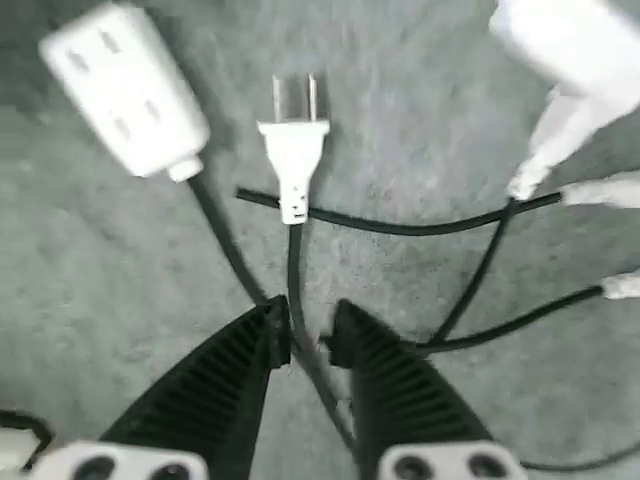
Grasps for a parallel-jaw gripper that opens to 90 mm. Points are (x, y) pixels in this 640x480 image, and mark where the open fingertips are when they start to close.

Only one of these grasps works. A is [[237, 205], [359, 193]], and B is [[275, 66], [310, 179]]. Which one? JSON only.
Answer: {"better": "A", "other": "finger_hits_object"}

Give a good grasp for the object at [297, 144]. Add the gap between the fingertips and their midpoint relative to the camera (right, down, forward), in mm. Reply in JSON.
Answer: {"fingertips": [[247, 178], [361, 153]], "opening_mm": 44, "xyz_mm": [-10, -28, 171]}

